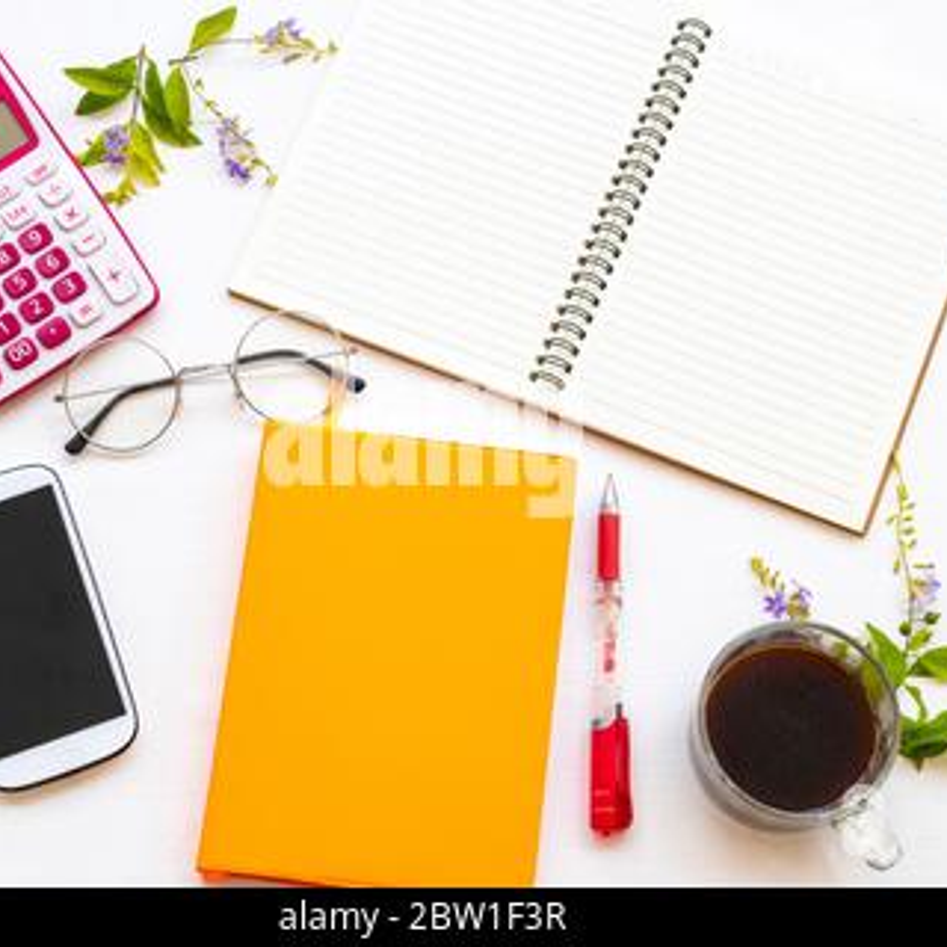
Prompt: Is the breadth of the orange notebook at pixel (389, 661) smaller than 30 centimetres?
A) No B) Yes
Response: B

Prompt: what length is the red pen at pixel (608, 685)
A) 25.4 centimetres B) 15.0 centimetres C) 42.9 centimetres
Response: B

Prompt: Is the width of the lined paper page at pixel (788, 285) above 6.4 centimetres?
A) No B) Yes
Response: B

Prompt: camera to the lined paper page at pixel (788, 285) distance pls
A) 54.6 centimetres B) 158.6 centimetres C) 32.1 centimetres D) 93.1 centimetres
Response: D

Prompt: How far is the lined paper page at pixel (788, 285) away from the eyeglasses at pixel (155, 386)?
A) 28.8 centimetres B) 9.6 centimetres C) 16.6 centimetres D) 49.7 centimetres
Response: A

